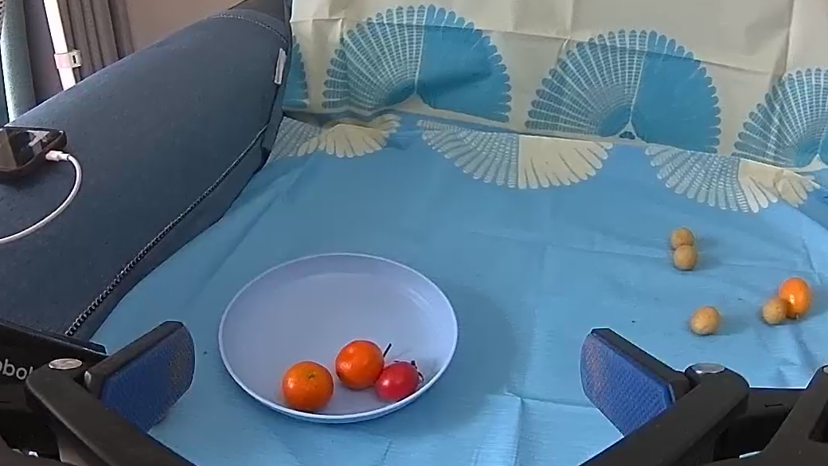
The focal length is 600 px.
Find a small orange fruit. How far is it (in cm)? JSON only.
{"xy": [308, 384], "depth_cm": 42.1}
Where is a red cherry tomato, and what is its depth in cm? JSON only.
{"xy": [401, 377], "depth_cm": 42.9}
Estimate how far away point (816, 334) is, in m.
0.46
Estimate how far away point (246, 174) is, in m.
0.75
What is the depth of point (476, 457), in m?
0.39
